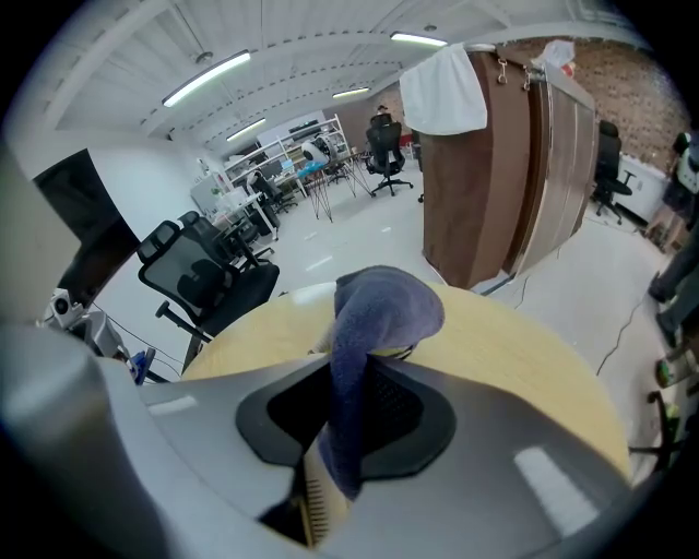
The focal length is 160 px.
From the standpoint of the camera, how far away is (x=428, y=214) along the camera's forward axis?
2.408 feet

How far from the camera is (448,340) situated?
0.131m

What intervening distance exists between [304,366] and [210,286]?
1257mm

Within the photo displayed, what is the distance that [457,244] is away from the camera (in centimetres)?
59.7

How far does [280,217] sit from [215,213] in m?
1.528

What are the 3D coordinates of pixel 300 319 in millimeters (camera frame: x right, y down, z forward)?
(-67, 62, 211)

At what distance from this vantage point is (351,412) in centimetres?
8.1

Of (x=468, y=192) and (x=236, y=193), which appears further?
(x=236, y=193)

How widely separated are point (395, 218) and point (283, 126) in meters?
4.767

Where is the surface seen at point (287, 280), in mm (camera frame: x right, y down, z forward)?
(-658, 68, 1643)

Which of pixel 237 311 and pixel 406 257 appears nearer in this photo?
pixel 237 311

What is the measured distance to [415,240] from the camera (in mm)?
1416

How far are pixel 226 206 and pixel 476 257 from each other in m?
2.814

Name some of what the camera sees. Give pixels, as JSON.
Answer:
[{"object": "desk", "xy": [525, 349]}, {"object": "cloth", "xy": [377, 311]}]

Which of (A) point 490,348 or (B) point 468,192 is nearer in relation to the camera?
(A) point 490,348

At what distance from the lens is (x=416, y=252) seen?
4.279 ft

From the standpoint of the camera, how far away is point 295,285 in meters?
1.538

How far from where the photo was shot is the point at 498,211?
405 mm
